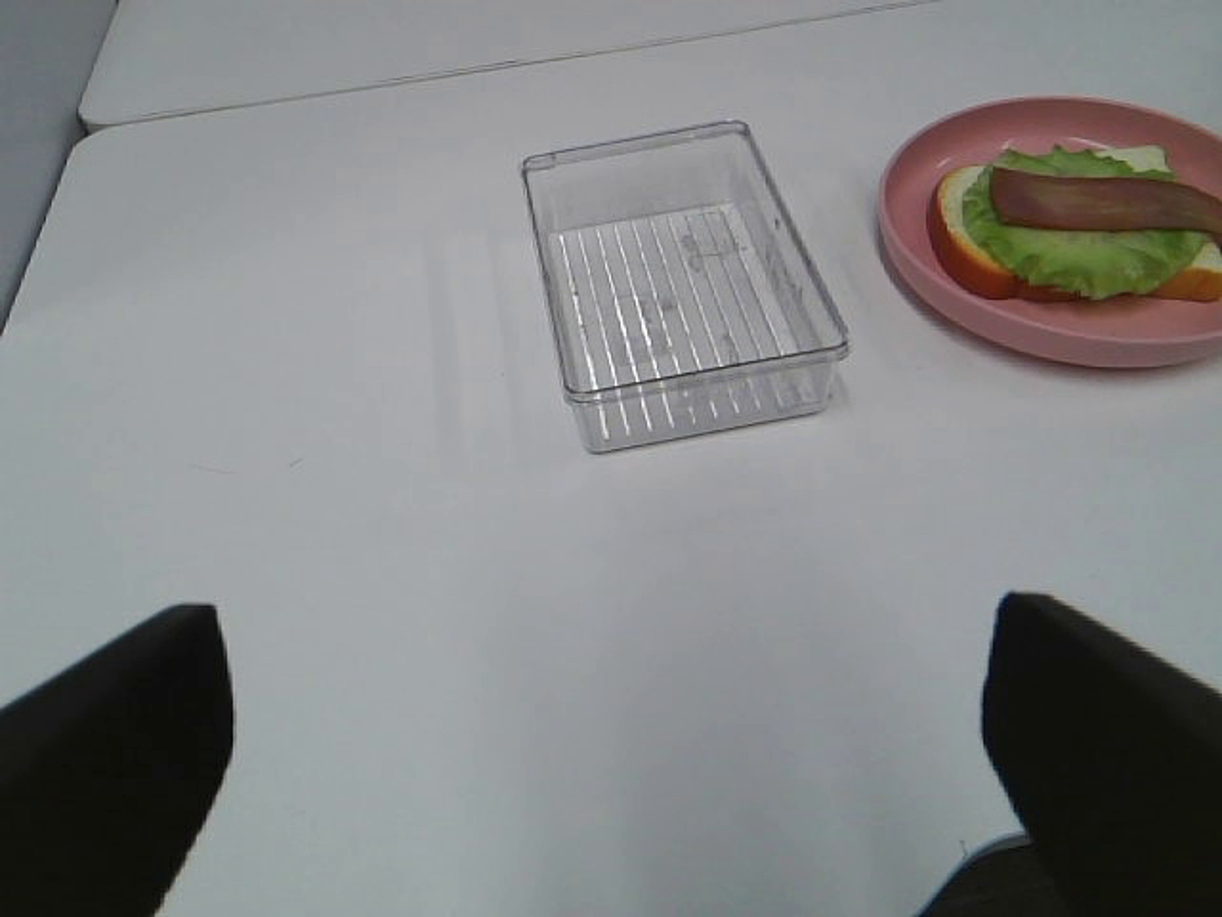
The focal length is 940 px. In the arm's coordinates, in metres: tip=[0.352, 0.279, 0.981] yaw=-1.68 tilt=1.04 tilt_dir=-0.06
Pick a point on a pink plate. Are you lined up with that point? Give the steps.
Pink plate: pixel (1127, 329)
Going straight down, the gripper lands: below the picture
Error right in the picture ≈ 0.245 m
Error up in the picture ≈ 0.281 m
Picture right, in the arm's axes = (cos(yaw), sin(yaw)) = (cos(-1.68), sin(-1.68)) = (-0.109, -0.994)
Picture up, in the arm's axes = (-sin(yaw), cos(yaw)) = (0.994, -0.109)
Move = error right * picture right + error up * picture up = 0.245 * (-0.109, -0.994) + 0.281 * (0.994, -0.109) = (0.253, -0.274) m
Target = tip + move = (0.352, 0.279) + (0.253, -0.274) = (0.605, 0.005) m
Length of the move = sqrt(0.253^2 + (-0.274)^2) = 0.373 m
Lined up (within 0.02 m)? 0.373 >= 0.02, so no
